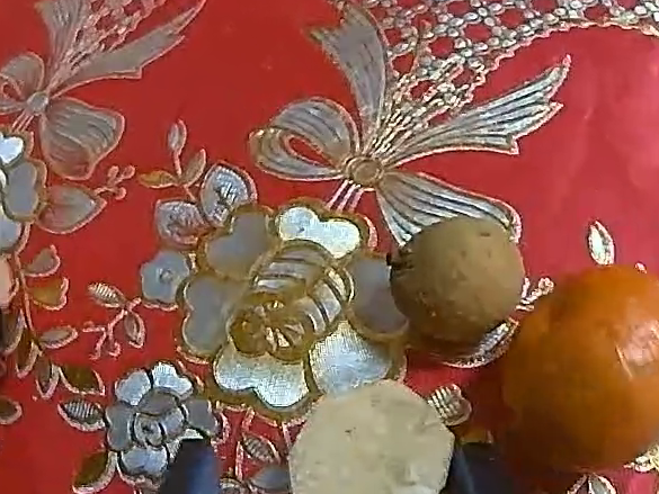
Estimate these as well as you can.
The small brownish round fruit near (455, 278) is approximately 0.024 metres in width.
